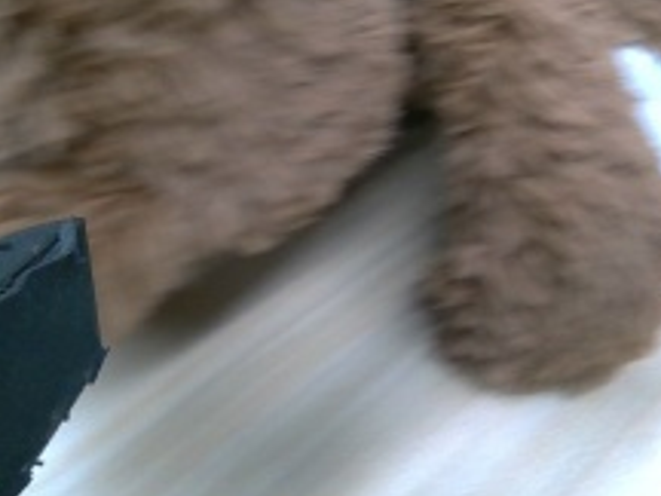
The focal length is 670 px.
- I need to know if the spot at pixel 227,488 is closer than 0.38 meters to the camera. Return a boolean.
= true
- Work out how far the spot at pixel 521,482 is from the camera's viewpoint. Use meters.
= 0.154
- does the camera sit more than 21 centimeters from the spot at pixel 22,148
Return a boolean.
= false
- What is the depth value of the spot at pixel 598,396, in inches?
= 6.6
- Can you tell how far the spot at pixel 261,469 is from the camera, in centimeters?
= 15.6
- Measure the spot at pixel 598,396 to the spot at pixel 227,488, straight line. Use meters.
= 0.093
